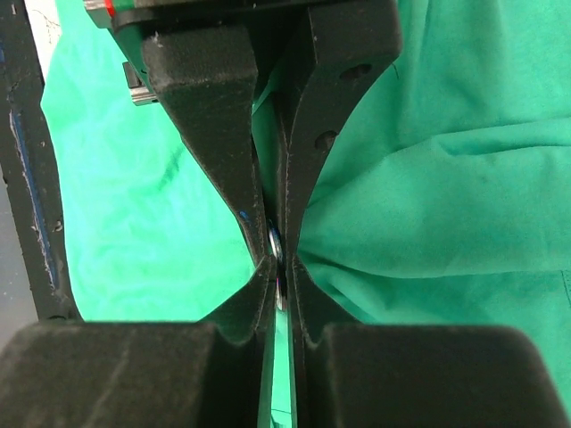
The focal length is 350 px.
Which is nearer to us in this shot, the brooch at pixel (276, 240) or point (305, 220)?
brooch at pixel (276, 240)
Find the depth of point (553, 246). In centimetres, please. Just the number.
14.3
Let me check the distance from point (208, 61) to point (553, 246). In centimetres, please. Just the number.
15.2
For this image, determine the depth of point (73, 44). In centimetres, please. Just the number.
30.8
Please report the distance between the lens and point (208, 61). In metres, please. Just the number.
0.069
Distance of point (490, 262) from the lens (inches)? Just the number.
6.1
